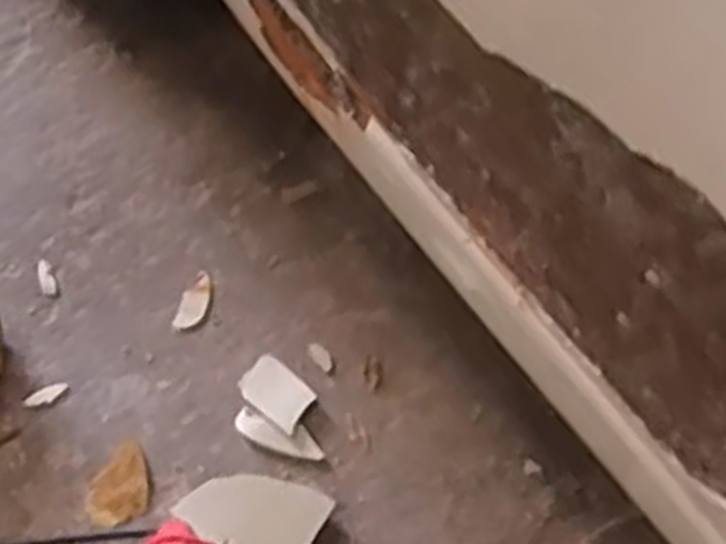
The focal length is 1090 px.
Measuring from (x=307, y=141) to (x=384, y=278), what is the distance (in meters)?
0.12

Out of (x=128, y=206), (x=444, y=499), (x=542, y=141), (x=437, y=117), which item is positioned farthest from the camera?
(x=128, y=206)

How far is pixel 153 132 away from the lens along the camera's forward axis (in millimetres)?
817

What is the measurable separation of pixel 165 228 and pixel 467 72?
449mm

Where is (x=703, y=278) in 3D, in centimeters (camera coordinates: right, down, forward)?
(9.7, 0.2, 32.9)

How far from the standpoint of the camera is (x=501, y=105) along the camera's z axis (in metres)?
0.37

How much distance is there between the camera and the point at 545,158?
0.37m

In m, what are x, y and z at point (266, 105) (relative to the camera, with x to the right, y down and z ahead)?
(-0.074, -0.128, 0.839)

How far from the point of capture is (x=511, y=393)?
2.483ft

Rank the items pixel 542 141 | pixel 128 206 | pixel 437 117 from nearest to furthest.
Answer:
pixel 542 141
pixel 437 117
pixel 128 206

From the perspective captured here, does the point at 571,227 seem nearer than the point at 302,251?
Yes

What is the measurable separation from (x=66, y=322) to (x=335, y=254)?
19.7 cm

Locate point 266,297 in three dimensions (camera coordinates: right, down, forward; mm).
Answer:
(-68, 18, 771)

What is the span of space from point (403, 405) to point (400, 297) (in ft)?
0.27

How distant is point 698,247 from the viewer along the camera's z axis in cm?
31.9

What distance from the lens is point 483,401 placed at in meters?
0.75

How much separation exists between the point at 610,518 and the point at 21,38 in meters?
0.56

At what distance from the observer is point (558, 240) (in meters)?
0.39

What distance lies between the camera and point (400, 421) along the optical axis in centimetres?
73.6

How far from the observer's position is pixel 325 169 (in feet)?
2.68

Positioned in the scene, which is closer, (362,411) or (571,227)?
(571,227)

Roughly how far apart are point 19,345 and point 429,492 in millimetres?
294

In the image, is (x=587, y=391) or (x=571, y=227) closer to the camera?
(x=571, y=227)
